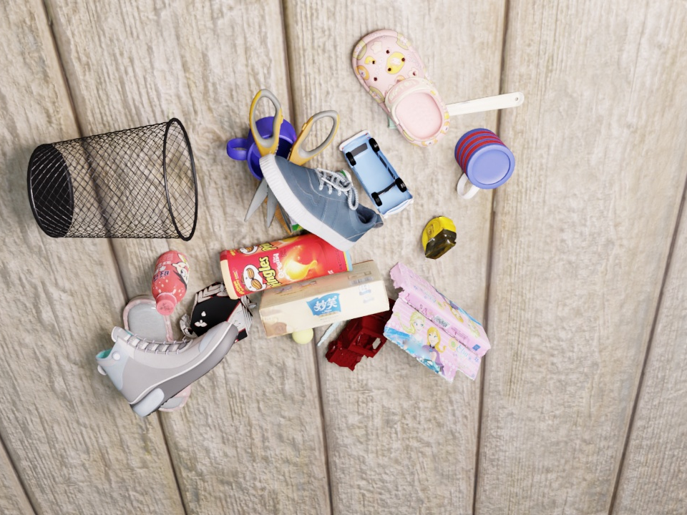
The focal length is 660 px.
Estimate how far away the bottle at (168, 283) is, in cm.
110.7
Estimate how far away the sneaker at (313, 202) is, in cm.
96.4
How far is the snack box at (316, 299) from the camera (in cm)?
112.1
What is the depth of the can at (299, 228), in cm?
106.6
